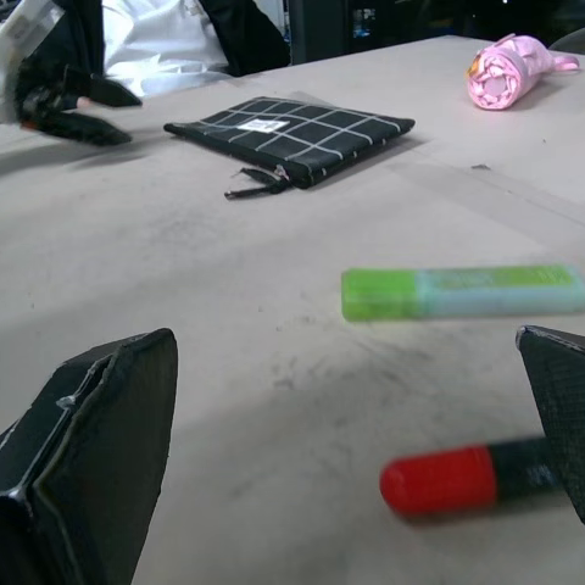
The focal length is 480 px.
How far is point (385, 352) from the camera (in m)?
0.207
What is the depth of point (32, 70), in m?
0.417
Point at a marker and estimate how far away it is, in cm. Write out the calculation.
Pixel: (456, 479)
Opposite edges: (463, 447), (473, 508)
Apparent size = √((473 - 463)² + (508 - 447)²) = 62 px
True size ≈ 1.8 cm
Depth = focal length × true size / apparent size = 480 × 1.8 / 62 = 13.9 cm
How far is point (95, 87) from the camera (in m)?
0.454
